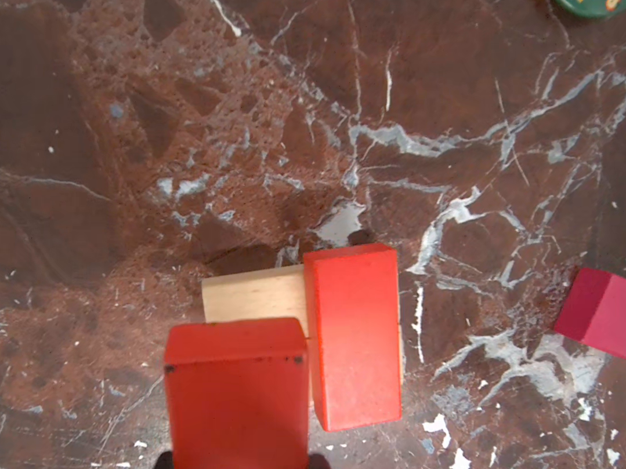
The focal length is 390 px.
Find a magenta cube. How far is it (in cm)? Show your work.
Position in the image: (611, 311)
Endpoints: (596, 347), (625, 279)
Apparent span = √((625 - 596)² + (347 - 279)²) = 74 px
Physical span ≈ 2.9 cm
Depth = focal length · physical span / apparent span = 390 · 2.9 / 74 = 15.3 cm
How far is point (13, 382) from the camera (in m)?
0.155
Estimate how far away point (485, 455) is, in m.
0.187
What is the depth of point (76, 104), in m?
0.141
